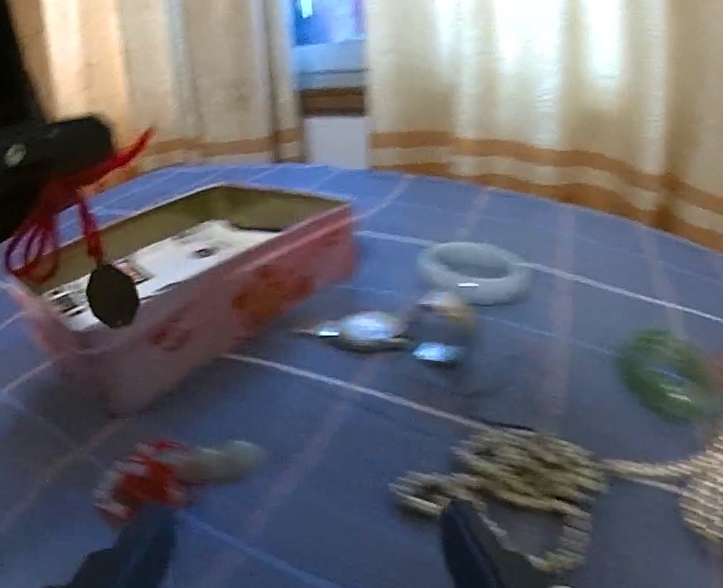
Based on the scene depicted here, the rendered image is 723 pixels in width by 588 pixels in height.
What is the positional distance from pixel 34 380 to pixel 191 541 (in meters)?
0.157

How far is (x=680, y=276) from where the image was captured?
340mm

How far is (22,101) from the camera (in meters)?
0.818

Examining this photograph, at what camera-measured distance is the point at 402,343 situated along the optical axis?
234 millimetres

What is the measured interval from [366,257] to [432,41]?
646mm

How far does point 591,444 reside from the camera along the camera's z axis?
17.4 centimetres

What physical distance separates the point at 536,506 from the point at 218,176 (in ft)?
1.863

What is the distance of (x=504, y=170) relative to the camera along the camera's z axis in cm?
79.1

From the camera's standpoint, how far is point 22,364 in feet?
0.735

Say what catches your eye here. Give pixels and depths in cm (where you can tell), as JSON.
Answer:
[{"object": "red-corded charm", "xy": [167, 477], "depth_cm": 14.6}, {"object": "metal bead chain", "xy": [527, 469]}, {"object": "watch", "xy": [377, 330], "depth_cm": 23.9}, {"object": "open pink tin", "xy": [242, 319], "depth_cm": 24.1}]

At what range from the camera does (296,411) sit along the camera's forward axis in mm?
191

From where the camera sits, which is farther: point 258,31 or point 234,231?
point 258,31

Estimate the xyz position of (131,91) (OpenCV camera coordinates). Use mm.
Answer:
(-533, -529, 960)

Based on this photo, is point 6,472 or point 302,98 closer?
point 6,472

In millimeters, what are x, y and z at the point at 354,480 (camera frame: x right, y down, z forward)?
(-2, 67, 158)

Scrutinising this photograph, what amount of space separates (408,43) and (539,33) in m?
0.240

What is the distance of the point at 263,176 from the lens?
22.00 inches

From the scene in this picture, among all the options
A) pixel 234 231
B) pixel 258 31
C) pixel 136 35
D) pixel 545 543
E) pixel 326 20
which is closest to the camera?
pixel 545 543
